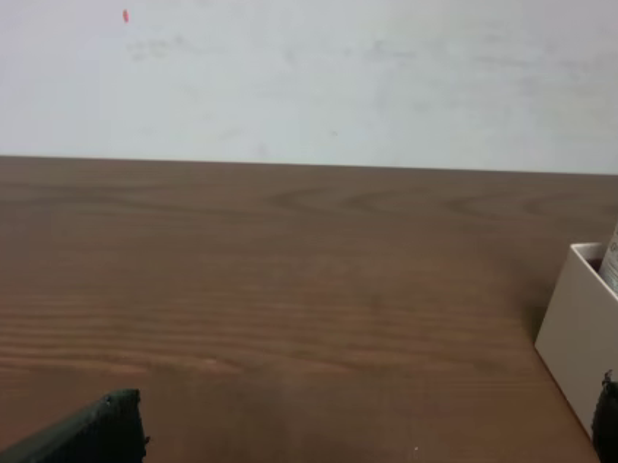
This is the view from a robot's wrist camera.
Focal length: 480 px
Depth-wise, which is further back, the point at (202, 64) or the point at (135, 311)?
the point at (202, 64)
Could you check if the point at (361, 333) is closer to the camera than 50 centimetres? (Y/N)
Y
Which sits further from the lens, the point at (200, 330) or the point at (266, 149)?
the point at (266, 149)
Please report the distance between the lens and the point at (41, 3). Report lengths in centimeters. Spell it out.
fifty-three centimetres
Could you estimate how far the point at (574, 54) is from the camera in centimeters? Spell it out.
fifty-three centimetres
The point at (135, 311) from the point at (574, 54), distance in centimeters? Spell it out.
fifty-four centimetres
